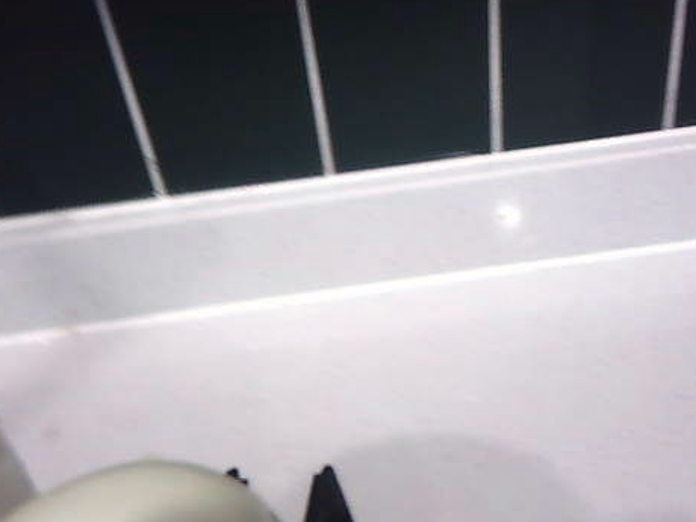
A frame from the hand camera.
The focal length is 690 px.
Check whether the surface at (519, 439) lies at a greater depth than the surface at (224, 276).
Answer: nope
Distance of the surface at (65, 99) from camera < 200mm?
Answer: nope
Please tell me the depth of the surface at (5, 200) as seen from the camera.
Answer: 311mm
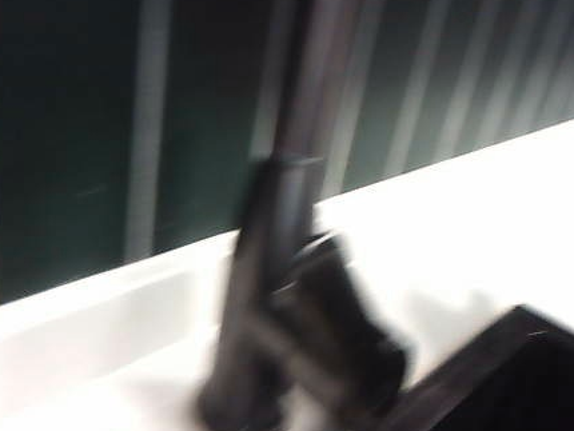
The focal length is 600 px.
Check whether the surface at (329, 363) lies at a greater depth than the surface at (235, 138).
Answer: nope
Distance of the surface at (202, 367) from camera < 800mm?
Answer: yep
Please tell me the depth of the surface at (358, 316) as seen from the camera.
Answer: 206mm
